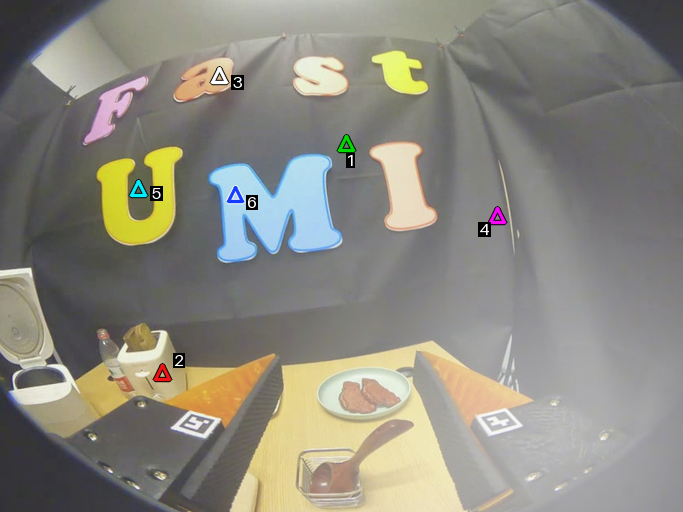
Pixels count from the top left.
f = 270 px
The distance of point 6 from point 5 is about 336 mm.
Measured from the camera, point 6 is 665 mm away.
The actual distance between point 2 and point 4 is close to 1038 mm.
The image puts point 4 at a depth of 724 mm.
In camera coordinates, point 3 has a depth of 641 mm.
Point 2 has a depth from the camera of 435 mm.
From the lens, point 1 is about 708 mm away.
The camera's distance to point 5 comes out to 600 mm.
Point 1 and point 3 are 569 mm apart.
